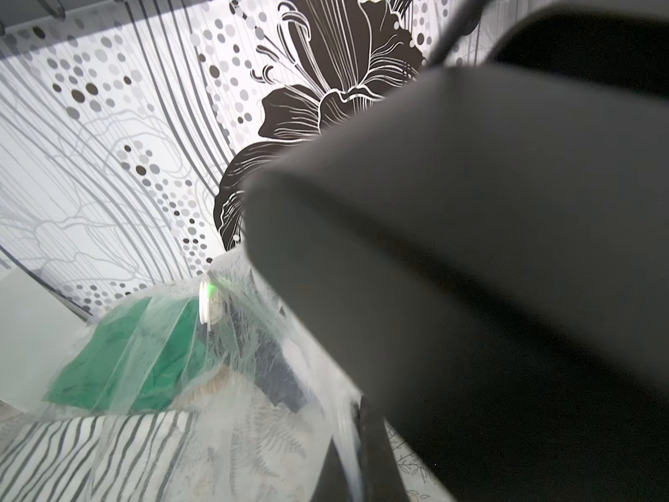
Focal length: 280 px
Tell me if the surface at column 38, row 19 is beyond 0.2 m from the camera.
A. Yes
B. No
A. Yes
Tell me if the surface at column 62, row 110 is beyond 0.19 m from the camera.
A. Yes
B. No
A. Yes
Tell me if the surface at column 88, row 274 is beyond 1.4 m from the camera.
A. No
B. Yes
A. No
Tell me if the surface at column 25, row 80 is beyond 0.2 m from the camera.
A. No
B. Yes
B. Yes
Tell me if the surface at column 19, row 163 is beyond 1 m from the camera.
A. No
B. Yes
A. No
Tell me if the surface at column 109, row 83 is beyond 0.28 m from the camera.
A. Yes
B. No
A. Yes
